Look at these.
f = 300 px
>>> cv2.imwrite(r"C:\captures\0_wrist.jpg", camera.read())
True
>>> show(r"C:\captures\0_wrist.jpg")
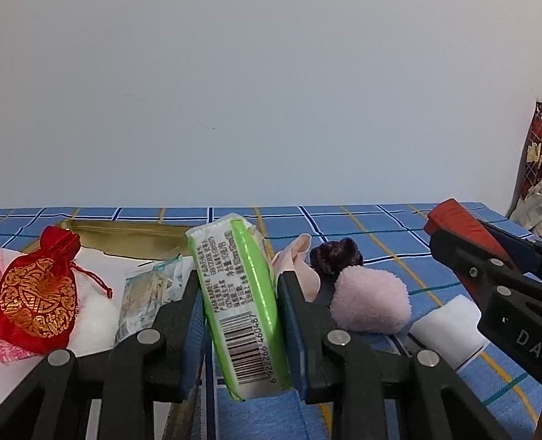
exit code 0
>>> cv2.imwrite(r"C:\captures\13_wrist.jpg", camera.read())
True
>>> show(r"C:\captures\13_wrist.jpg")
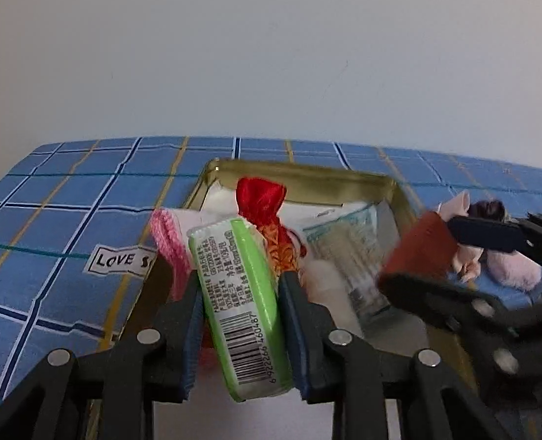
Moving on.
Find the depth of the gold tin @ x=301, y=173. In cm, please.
30.9
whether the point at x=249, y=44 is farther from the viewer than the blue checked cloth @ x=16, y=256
Yes.
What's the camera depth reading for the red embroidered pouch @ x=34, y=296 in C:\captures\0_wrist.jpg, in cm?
15.7
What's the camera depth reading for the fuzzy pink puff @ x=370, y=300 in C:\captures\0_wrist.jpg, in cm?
23.7
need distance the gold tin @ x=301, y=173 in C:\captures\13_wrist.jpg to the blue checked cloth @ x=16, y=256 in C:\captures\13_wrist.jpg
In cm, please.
30.6
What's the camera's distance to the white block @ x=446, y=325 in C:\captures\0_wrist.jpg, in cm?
23.6
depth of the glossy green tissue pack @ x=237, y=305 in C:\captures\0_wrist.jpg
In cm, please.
10.0
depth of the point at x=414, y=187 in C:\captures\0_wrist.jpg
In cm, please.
57.4
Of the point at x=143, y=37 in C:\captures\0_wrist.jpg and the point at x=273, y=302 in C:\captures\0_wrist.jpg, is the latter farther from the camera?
No.
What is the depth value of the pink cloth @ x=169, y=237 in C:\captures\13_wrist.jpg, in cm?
17.9
